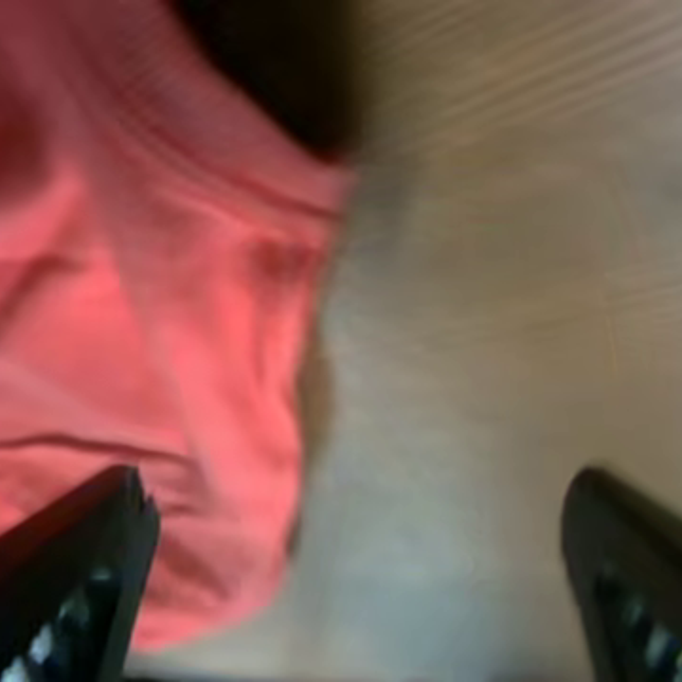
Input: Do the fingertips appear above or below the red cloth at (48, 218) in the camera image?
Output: below
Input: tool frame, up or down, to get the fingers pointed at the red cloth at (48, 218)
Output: up
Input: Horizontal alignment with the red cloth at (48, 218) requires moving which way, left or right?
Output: left
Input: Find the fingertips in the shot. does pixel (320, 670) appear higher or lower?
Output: lower
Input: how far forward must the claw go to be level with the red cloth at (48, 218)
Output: 6.3 centimeters
